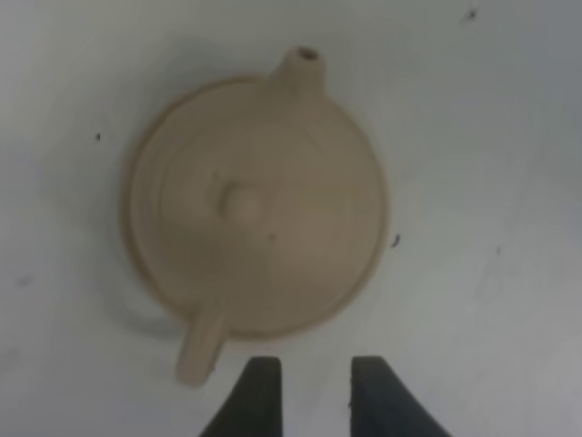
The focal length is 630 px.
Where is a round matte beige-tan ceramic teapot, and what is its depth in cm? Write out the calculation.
Pixel: (255, 204)
Opposite edges: (138, 269), (370, 147)
Size in the image = √((370 - 138)² + (269 - 147)²) = 262 px
Actual size ≈ 10.8 cm
Depth = focal length · actual size / size in the image = 630 · 10.8 / 262 = 26.0 cm
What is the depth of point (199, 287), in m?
0.25
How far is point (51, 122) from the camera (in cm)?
25.8
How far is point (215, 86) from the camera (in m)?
0.26
